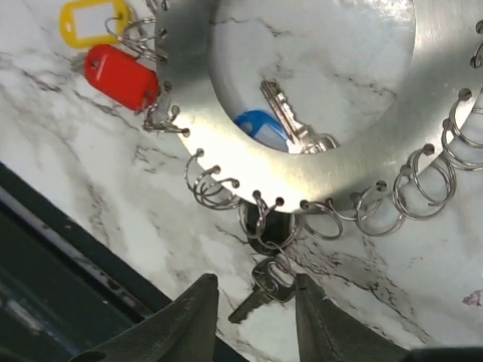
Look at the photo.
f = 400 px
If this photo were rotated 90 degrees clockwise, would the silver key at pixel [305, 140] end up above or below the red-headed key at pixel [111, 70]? below
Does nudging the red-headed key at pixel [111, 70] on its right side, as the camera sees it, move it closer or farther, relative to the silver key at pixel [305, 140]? farther
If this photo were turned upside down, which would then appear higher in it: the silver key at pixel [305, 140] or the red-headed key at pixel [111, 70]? the silver key
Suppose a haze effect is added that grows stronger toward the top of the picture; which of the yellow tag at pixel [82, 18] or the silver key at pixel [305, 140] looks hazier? the yellow tag
